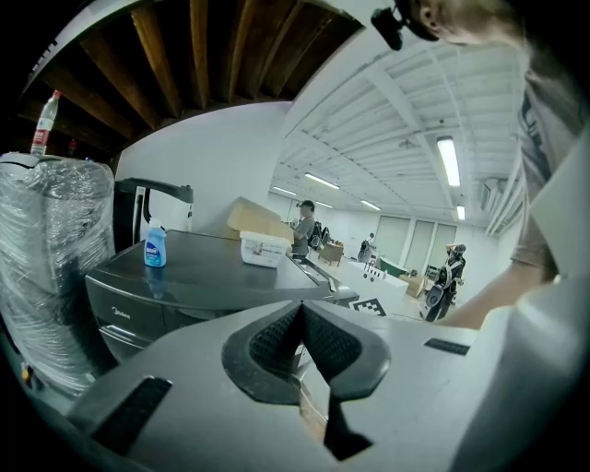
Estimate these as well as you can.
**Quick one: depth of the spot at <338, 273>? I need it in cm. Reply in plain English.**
The estimated depth of the spot at <338, 273> from the camera is 418 cm.

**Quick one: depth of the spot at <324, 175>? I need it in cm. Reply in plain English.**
The estimated depth of the spot at <324, 175> from the camera is 410 cm.

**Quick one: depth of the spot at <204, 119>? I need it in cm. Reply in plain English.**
The estimated depth of the spot at <204, 119> from the camera is 106 cm.

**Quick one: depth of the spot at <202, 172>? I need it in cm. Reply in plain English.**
The estimated depth of the spot at <202, 172> from the camera is 123 cm.

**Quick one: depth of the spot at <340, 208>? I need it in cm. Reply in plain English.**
The estimated depth of the spot at <340, 208> from the camera is 556 cm.

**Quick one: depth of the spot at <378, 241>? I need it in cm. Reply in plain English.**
The estimated depth of the spot at <378, 241> from the camera is 512 cm.

